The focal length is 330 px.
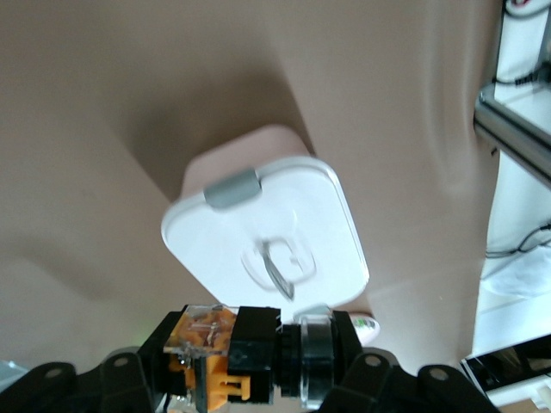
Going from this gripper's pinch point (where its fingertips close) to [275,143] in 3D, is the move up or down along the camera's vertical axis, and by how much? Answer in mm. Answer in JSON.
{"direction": "up", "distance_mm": 152}

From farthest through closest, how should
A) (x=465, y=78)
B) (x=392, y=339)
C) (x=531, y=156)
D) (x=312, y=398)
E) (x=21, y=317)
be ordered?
(x=392, y=339) > (x=21, y=317) > (x=465, y=78) > (x=531, y=156) > (x=312, y=398)

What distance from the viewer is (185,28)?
404 mm

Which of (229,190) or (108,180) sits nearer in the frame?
(229,190)

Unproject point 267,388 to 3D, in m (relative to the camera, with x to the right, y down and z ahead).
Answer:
(-0.004, 0.063, 0.117)

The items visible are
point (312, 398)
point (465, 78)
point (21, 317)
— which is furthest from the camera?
point (21, 317)

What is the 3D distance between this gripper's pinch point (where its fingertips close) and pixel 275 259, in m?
0.32

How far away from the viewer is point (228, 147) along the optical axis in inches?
19.48

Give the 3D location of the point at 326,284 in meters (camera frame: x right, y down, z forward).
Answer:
(0.080, 0.122, 0.548)

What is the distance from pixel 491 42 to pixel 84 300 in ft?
2.86

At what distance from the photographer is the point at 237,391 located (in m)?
0.12

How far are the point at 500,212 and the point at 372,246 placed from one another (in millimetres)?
304

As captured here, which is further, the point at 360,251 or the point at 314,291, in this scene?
the point at 314,291

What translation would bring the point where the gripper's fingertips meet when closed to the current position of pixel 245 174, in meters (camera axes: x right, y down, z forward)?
(-0.026, -0.103, 0.215)

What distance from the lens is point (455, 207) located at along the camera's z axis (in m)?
0.71

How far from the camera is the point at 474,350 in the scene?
1.31m

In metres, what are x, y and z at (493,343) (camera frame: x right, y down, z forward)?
(0.847, 0.525, 1.300)

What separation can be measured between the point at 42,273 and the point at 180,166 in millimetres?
363

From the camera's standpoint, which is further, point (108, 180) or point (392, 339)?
point (392, 339)

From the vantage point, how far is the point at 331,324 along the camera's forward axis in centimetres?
13.7

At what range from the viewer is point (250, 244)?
452 millimetres

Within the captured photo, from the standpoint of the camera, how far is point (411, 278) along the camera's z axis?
869 millimetres

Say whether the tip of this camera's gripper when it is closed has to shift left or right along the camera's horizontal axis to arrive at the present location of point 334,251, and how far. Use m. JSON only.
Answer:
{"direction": "right", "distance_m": 0.094}

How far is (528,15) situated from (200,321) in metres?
0.61

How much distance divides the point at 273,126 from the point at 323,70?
10.6cm

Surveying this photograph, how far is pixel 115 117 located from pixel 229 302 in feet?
1.06

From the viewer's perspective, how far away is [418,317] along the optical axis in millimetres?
1029
